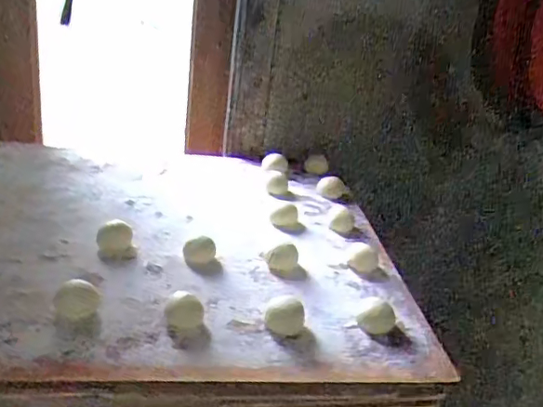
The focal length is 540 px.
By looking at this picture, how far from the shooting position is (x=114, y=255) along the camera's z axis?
511 mm

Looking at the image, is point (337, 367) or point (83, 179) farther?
point (83, 179)

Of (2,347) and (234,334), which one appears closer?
(2,347)

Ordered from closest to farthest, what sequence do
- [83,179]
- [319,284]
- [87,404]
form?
1. [87,404]
2. [319,284]
3. [83,179]

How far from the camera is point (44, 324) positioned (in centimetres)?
41.0

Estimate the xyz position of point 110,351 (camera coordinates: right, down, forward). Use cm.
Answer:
(-12.0, 11.0, 39.7)

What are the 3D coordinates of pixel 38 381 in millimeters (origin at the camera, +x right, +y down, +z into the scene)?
(-159, 122, 367)

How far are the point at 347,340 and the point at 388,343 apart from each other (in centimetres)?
3.5

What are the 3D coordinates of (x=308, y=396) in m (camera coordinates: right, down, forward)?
(0.028, 0.145, 0.402)

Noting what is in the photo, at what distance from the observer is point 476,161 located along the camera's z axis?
330mm

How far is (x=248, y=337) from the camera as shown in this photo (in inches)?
16.94

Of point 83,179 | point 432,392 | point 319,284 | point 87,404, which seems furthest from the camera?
point 83,179

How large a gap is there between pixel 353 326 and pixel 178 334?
0.15 metres

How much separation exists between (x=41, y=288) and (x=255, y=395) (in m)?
0.20

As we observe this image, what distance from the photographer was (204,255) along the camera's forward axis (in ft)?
1.70

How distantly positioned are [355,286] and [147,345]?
8.02 inches

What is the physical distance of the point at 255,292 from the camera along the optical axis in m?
0.49

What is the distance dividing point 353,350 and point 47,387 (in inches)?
9.00

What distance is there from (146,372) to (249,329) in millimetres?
93

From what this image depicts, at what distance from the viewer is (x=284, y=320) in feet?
1.43

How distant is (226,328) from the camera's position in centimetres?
43.6

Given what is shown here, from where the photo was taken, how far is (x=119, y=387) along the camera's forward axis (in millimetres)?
375

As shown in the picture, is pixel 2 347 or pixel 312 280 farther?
pixel 312 280
